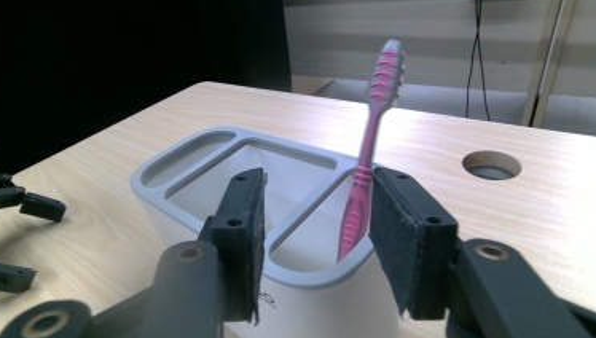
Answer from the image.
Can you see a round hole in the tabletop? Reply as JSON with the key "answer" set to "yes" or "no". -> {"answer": "yes"}
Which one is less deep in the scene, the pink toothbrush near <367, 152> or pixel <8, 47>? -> The pink toothbrush near <367, 152>
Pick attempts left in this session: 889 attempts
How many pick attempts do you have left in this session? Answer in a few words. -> 889 attempts
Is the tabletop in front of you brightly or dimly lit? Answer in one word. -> Brightly
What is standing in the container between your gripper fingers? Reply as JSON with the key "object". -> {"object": "pink toothbrush"}
